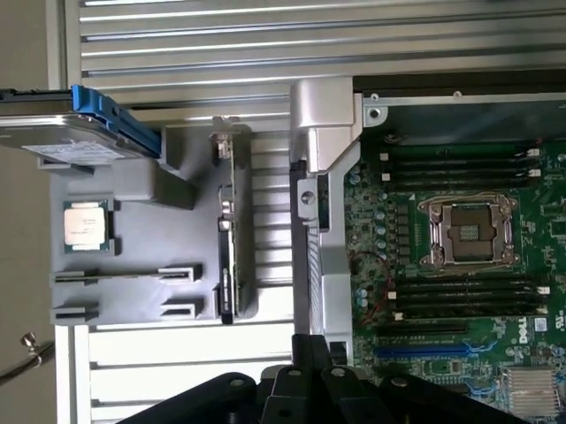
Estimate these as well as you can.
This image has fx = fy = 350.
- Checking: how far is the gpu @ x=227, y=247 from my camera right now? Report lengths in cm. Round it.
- 29 cm.
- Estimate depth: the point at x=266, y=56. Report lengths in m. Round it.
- 0.38 m.
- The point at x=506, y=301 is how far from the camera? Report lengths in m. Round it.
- 0.34 m.
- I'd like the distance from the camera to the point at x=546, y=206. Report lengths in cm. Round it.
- 35 cm.
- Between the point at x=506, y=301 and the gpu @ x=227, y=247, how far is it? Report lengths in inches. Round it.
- 11 in.
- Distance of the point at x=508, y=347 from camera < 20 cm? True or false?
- False.
